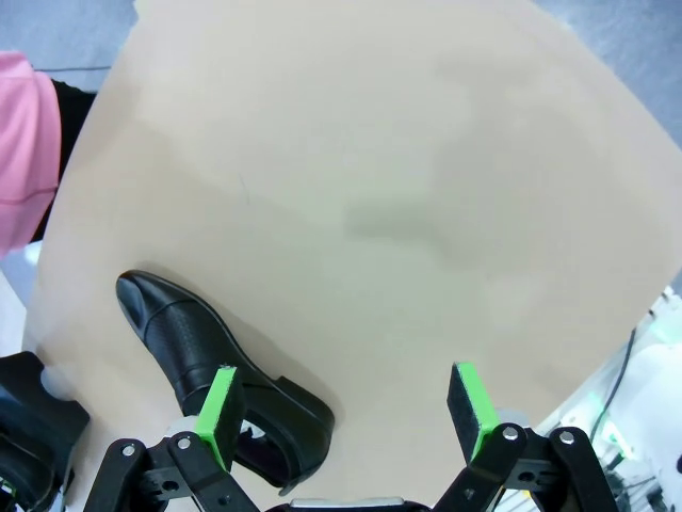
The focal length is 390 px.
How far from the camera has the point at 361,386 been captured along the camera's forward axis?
0.36 meters

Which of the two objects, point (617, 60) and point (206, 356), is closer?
point (206, 356)

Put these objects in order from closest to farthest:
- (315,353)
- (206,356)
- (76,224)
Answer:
1. (206,356)
2. (315,353)
3. (76,224)

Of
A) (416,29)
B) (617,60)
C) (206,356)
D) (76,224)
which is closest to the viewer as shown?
(416,29)

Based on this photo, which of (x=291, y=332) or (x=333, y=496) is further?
(x=333, y=496)

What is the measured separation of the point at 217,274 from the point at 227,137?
13.2 centimetres

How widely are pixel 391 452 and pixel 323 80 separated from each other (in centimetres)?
36.4

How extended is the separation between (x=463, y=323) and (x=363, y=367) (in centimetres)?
10.0

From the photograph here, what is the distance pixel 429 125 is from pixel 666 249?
0.25m

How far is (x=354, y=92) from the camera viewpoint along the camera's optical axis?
30.0cm

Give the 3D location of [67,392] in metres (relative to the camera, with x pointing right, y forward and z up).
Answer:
(-0.431, 0.479, -0.200)

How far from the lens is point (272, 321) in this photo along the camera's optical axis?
14.29 inches

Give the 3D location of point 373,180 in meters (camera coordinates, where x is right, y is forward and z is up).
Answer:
(0.027, 0.313, 0.069)

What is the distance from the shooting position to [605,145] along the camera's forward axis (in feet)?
0.86

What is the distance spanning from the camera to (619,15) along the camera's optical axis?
0.85 m

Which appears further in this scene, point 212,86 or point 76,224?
point 76,224

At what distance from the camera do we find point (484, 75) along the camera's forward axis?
27.3 centimetres

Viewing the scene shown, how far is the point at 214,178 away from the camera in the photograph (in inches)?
13.52

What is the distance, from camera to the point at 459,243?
0.31 metres

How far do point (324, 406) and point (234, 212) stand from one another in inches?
8.10

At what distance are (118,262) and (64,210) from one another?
0.387 feet

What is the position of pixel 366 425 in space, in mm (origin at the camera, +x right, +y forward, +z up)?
(25, 367, -161)

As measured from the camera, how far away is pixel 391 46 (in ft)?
0.93
